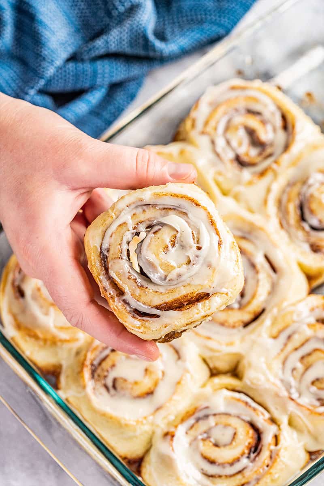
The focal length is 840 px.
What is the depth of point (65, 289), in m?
0.383
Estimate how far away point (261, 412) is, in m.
0.424
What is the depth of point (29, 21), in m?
0.497
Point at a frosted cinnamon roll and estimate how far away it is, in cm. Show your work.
Location: (255, 291)
Edge pixels: (224, 371), (265, 221)
Apparent size = √((265 - 224)² + (371 - 221)²) = 156 px
Actual size ≈ 8.3 cm
Depth = focal length · actual size / apparent size = 840 · 8.3 / 156 = 44.7 cm
